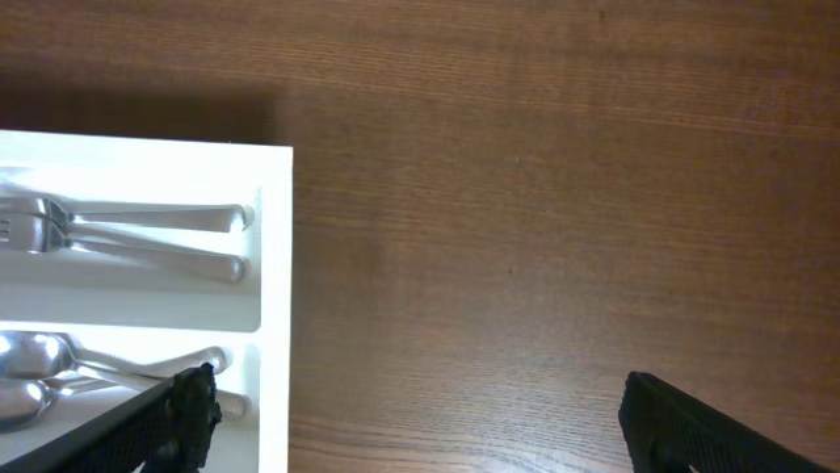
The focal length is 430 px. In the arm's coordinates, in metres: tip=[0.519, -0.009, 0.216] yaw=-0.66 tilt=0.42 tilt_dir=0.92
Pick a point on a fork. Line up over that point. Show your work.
Fork: at (30, 234)
Where the gripper would land: (417, 281)
Error right in the picture ~ -0.272 m
Error up in the picture ~ 0.032 m
Picture right, in the arm's axes = (cos(yaw), sin(yaw)) = (cos(-0.66), sin(-0.66)) = (0.790, -0.613)
Picture up, in the arm's axes = (-sin(yaw), cos(yaw)) = (0.613, 0.790)
Move = error right * picture right + error up * picture up = -0.272 * (0.790, -0.613) + 0.032 * (0.613, 0.790) = (-0.195, 0.192) m
Goal = tip + move = (0.519, -0.009) + (-0.195, 0.192) = (0.324, 0.183) m
Length of the move = sqrt((-0.195)**2 + 0.192**2) = 0.274 m
Lined up to begin with (within 0.02 m)? 0.274 >= 0.02, so no
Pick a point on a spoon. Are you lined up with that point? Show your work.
Spoon: at (28, 396)
Where the gripper would land: (417, 281)
Error right in the picture ~ -0.278 m
Error up in the picture ~ -0.084 m
Picture right, in the arm's axes = (cos(yaw), sin(yaw)) = (cos(-0.66), sin(-0.66)) = (0.790, -0.613)
Picture up, in the arm's axes = (-sin(yaw), cos(yaw)) = (0.613, 0.790)
Move = error right * picture right + error up * picture up = -0.278 * (0.790, -0.613) + (-0.084) * (0.613, 0.790) = (-0.271, 0.104) m
Goal = tip + move = (0.519, -0.009) + (-0.271, 0.104) = (0.248, 0.095) m
Length of the move = sqrt((-0.271)**2 + 0.104**2) = 0.290 m
Lined up (within 0.02 m)? 0.290 >= 0.02, so no
